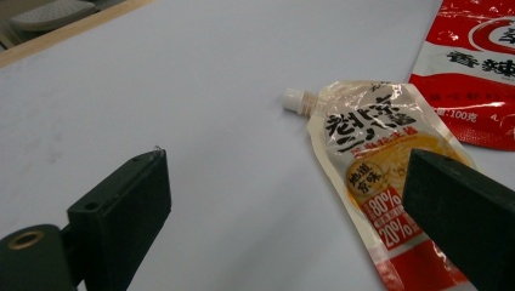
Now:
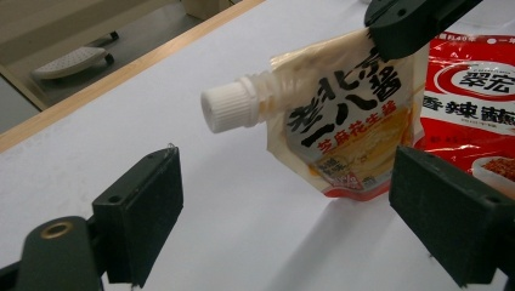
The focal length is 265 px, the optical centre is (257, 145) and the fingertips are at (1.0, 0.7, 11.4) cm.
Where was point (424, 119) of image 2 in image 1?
[458, 75]
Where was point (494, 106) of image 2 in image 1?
out of view
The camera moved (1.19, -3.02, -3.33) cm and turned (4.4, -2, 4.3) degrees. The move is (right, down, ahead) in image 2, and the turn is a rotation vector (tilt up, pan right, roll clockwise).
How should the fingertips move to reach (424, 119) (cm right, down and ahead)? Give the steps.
Match in image 1: (458, 75)
Lens distortion: small
Without the rotation = (458, 75) rotated by (-4.4, 2, -4.3) degrees = (464, 80)
Shift in x = 464 - 424 = 40 px
Pixels from centre = 464 - 257 = 207 px
Depth = (focal length × move right - pixels from centre × move ahead) / shift = (265 × 1.19 - 207 × (-3.33)) / 40 = (315.35 - (-689.31)) / 40 = 1004.66 / 40 = 25.1 cm
Right of the camera ≈ 16.0 cm
Down from the camera ≈ -2.5 cm
Offset = (right, down, depth) - fingertips = (16.0, -2.5, 25.1) - (1.0, 0.7, 11.4) = (15.0, -3.2, 13.7) cm
Is that point where the fingertips would close? no
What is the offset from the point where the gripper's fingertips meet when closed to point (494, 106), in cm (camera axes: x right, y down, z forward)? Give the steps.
Match in image 1: out of view, so can't triangulate
Depth ≈ 25.3 cm
Right of the camera ≈ 22.9 cm
Down from the camera ≈ -3.8 cm
Offset = (right, down, depth) - fingertips = (22.9, -3.8, 25.3) - (1.0, 0.7, 11.4) = (21.9, -4.5, 13.9) cm
Is that point where the fingertips would close? no
